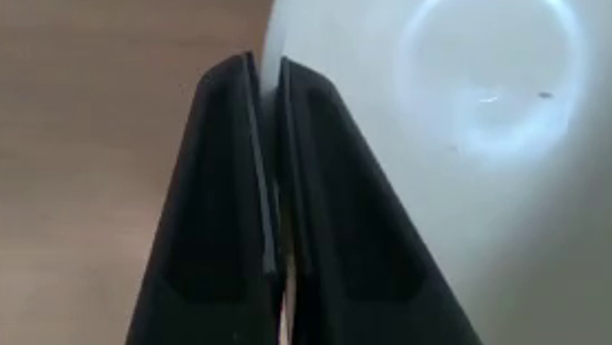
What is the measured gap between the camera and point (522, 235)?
188 millimetres

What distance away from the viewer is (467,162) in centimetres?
18.4

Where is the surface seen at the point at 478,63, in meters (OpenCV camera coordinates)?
(0.041, -0.027, 0.180)

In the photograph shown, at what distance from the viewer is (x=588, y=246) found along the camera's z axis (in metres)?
0.187

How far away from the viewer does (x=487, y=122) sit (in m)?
0.184

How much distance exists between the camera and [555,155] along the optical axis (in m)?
0.189

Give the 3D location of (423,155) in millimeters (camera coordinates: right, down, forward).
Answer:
(27, -4, 177)

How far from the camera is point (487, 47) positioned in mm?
179

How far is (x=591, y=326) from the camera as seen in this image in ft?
0.588

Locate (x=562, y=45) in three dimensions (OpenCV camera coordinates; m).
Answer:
(0.062, -0.031, 0.182)

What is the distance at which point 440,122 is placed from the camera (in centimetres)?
18.0

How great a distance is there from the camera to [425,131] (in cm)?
17.8
